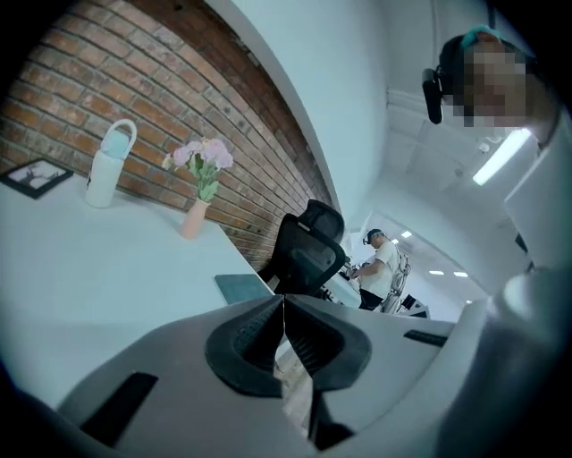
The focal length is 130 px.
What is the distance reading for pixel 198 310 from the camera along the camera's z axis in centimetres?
19.6

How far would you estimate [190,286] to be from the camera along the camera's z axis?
0.231m

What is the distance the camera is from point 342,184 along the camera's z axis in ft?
3.896

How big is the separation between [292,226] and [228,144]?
53.9 cm

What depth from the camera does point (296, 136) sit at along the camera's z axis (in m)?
0.690

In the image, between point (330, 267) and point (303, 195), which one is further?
point (303, 195)

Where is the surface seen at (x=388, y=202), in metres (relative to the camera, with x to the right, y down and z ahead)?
(1.986, -0.519, 2.156)

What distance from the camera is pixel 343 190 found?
127.7cm

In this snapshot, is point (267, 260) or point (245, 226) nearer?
point (245, 226)

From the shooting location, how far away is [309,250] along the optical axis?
0.697m

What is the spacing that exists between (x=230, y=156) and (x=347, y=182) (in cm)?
123.2

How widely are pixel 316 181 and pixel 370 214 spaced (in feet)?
5.973

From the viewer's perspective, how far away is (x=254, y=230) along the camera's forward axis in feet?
2.886

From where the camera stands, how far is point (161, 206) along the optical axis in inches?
15.91

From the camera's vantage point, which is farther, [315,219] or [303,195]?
[303,195]

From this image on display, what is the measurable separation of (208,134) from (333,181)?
0.914 m

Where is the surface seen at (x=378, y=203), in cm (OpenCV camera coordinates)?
(180.7, -50.4, 223.4)

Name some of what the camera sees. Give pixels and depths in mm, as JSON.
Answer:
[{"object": "notebook", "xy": [242, 289], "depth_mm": 331}]
